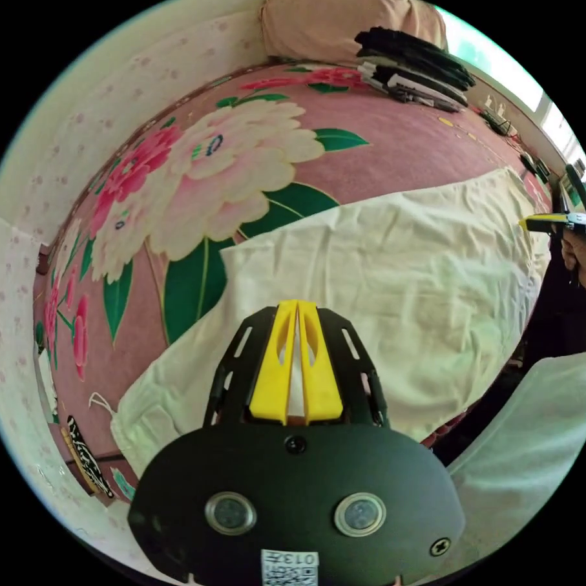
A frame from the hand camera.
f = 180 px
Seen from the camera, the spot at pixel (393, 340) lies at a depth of 15 cm.
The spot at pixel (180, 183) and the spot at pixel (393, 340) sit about 44 cm from each other.
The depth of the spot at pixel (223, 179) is 27 cm.
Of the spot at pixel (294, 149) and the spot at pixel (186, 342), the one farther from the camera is the spot at pixel (294, 149).
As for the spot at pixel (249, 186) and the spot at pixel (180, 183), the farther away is the spot at pixel (180, 183).
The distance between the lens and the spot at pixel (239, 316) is 16 cm.
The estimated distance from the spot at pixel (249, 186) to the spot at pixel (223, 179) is 6 cm.
